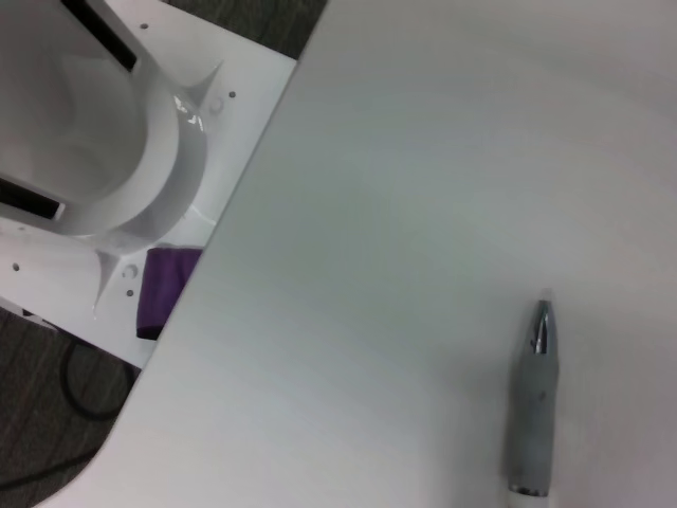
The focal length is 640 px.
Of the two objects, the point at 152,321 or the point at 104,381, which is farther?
the point at 104,381

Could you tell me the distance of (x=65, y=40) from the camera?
1.610 feet

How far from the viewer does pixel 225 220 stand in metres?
0.211

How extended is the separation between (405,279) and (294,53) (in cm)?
89.2

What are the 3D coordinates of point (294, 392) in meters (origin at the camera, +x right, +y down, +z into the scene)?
(-0.016, 0.043, 0.202)

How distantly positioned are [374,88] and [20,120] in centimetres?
36.5

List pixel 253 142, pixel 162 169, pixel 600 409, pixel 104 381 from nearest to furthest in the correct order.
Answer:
pixel 600 409, pixel 162 169, pixel 253 142, pixel 104 381

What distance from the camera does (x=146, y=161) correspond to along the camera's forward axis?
2.124 ft

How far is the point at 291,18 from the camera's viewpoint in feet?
3.401

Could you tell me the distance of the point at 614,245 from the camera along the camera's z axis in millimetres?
200

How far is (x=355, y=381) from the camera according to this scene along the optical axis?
20.1 cm

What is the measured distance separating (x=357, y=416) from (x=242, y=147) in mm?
602

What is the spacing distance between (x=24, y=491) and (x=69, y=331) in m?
0.401

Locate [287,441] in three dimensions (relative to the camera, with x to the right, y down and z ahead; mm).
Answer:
(-18, 58, 200)

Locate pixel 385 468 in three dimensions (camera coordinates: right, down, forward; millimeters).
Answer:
(12, 65, 197)

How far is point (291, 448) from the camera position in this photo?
0.654 feet

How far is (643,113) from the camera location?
0.205 meters

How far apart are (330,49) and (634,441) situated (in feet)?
0.513

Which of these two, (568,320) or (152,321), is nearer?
(568,320)

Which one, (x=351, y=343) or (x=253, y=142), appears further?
(x=253, y=142)

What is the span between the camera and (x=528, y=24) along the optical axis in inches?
8.34

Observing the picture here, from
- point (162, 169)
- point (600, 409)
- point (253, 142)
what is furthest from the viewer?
point (253, 142)
